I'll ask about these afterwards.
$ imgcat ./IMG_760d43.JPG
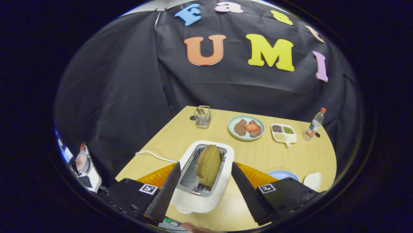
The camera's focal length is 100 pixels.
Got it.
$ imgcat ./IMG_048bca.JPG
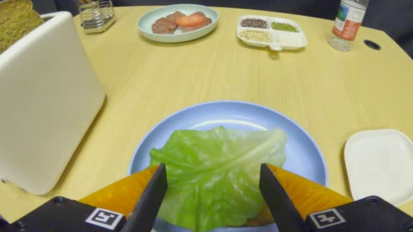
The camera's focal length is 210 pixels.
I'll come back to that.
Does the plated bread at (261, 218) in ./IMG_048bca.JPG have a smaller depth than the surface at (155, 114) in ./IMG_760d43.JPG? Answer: Yes
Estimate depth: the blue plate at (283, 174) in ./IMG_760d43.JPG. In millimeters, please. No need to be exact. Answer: 256
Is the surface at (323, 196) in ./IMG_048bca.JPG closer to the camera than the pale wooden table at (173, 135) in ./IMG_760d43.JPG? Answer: Yes
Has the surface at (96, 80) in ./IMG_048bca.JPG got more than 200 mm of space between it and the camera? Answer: Yes
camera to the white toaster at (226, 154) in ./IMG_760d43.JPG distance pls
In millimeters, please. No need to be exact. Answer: 235
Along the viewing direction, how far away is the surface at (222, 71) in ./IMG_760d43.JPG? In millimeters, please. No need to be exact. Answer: 693
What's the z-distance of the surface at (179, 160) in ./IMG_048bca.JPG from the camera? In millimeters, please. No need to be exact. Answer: 212
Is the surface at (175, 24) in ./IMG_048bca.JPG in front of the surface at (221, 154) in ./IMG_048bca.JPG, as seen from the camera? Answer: No
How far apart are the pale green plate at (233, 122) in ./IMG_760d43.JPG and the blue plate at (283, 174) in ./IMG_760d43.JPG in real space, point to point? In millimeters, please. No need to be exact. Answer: 421
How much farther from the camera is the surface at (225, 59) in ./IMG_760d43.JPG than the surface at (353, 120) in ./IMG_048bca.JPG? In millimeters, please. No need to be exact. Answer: 369
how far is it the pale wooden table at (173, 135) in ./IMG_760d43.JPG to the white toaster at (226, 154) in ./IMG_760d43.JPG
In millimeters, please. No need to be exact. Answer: 383
